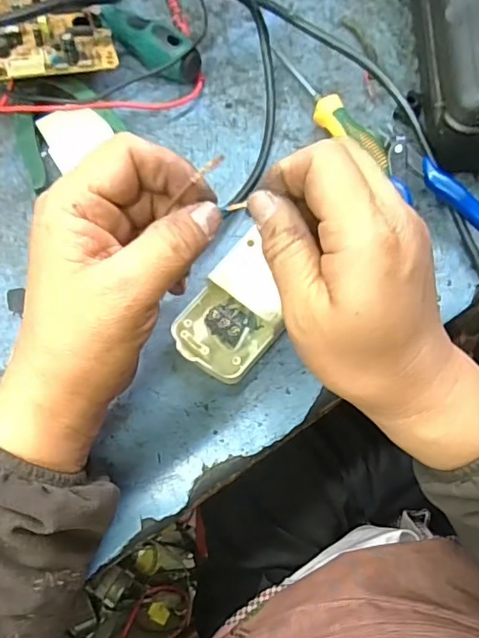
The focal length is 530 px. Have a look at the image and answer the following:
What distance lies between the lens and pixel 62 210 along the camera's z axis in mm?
255

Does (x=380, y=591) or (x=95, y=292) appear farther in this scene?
(x=380, y=591)

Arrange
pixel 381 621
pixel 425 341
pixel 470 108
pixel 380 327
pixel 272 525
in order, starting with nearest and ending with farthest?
pixel 380 327, pixel 425 341, pixel 381 621, pixel 470 108, pixel 272 525

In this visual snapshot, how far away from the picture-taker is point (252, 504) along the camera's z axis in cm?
45.6

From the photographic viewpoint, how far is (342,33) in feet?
1.599

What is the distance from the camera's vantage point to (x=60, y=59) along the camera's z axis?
1.418 feet

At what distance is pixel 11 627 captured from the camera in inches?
10.01

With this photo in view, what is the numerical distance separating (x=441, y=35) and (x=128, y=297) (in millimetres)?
315

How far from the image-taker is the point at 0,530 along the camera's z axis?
239mm

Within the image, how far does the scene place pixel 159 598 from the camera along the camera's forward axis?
40.06 inches

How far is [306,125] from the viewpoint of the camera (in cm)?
45.4

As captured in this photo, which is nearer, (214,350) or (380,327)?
(380,327)

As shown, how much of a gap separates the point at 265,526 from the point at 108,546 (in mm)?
171

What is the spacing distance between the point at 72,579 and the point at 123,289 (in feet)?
0.546

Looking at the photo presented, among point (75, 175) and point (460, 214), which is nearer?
point (75, 175)

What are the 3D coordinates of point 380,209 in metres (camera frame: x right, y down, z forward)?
(0.062, -0.045, 0.244)

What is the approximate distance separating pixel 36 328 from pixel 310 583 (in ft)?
0.877

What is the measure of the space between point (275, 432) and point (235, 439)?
1.10 inches

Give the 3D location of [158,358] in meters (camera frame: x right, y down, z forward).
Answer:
(-0.056, 0.032, 0.382)

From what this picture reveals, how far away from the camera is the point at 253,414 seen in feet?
1.181

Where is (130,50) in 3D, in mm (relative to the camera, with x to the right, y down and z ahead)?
(-85, -203, 479)

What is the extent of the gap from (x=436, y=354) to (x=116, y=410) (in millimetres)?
213

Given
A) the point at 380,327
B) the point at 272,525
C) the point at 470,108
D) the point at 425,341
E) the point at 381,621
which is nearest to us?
the point at 380,327
